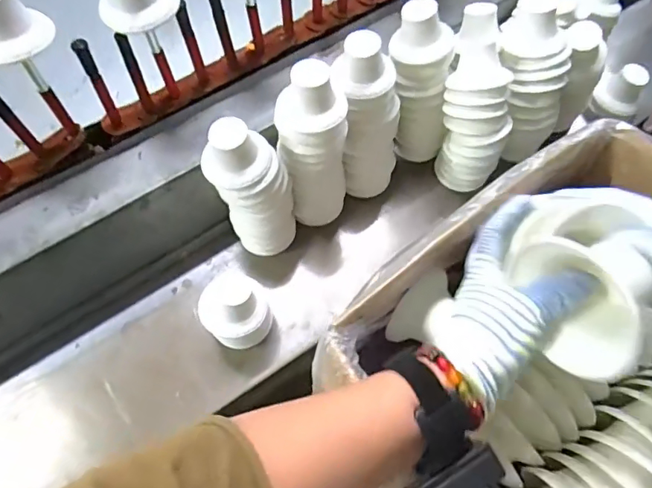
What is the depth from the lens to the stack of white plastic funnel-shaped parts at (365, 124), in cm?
80.4
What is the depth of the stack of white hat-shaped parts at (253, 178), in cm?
76.5
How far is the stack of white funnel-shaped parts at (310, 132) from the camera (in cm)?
77.0
